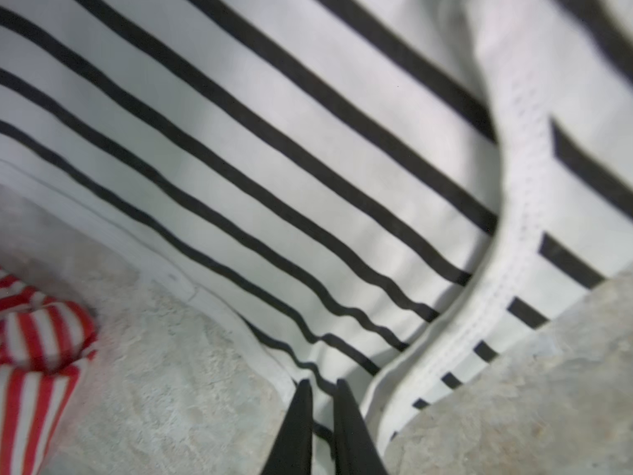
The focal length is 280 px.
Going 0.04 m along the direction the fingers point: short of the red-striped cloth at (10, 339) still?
no
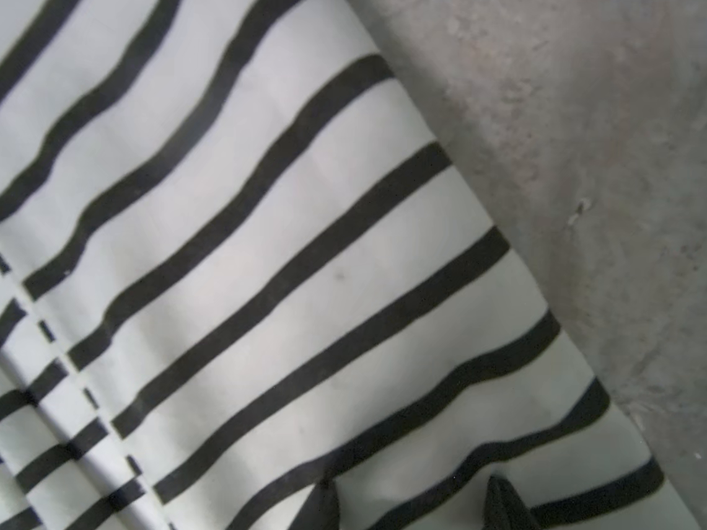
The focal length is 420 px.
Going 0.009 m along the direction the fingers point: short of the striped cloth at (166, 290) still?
yes
